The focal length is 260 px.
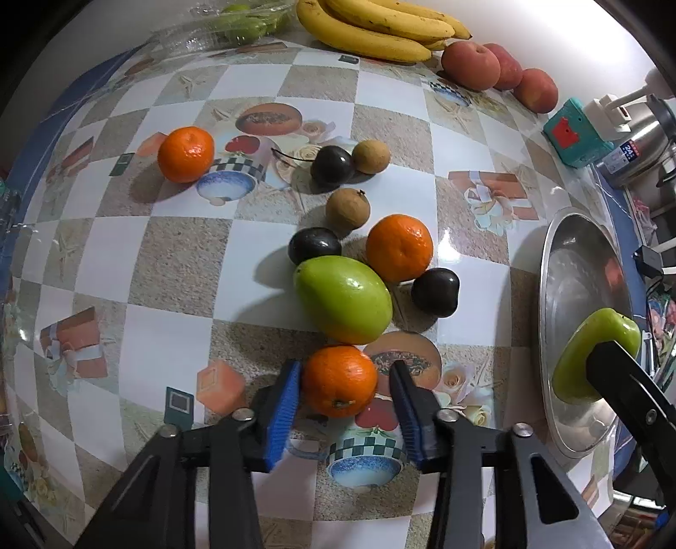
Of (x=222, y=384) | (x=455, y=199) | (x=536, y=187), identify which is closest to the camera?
(x=222, y=384)

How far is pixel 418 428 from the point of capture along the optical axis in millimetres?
71

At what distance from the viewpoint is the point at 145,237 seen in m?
0.135

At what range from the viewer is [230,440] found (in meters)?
0.065

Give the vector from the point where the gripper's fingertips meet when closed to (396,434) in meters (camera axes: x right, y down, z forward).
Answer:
(0.032, 0.047, 0.007)

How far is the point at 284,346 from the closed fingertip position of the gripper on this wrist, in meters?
0.033

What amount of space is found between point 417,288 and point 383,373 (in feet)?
0.171

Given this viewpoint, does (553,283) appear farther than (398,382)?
Yes

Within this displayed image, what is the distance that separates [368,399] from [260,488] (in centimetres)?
9.0

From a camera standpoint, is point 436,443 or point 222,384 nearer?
point 436,443

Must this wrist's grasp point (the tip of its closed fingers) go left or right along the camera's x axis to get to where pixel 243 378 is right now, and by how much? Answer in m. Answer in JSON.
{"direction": "left", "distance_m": 0.054}

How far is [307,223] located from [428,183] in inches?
3.74

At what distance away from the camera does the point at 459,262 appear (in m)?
0.164

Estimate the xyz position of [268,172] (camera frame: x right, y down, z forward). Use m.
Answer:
(-0.050, -0.084, 0.155)

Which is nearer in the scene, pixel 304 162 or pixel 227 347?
pixel 227 347

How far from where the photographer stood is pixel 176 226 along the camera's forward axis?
0.140 m

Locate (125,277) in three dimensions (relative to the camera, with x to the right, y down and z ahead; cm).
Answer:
(-14.5, -1.3, 12.8)

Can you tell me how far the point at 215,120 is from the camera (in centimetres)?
15.7

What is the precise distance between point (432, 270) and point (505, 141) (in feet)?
0.671

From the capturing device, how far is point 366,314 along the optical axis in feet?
0.362

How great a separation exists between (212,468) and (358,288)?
86 mm

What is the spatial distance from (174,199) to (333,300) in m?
0.136

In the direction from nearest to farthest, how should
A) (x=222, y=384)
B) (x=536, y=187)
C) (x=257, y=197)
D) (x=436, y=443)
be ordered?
(x=436, y=443) < (x=222, y=384) < (x=257, y=197) < (x=536, y=187)

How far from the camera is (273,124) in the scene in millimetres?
162

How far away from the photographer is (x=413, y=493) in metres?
0.131

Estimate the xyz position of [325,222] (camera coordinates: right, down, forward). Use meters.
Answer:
(-0.011, -0.046, 0.155)

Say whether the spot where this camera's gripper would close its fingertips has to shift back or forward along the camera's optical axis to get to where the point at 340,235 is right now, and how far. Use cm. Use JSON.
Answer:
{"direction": "forward", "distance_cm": 2.4}
